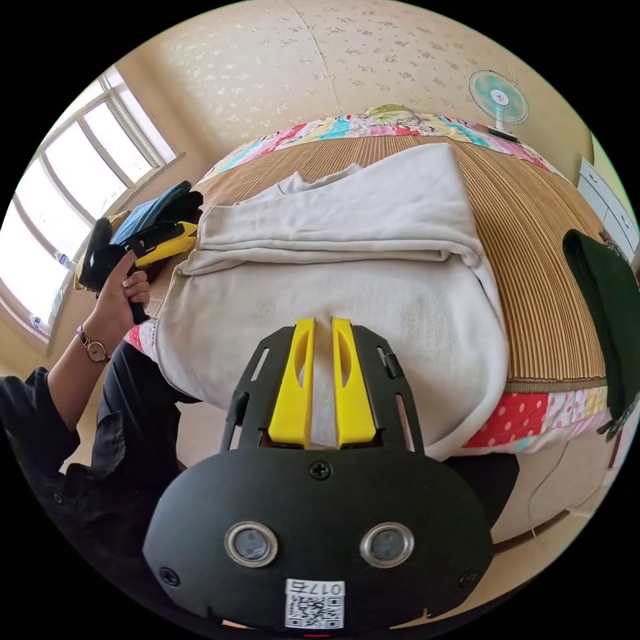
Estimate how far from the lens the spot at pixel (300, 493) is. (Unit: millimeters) ~39 mm
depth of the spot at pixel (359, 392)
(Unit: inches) ~3.0 in
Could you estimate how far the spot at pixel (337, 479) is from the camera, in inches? ~1.7 in
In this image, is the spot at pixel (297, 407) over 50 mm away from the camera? yes
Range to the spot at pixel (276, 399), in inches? ~2.8 in
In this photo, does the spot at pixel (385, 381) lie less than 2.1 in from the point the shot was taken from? no
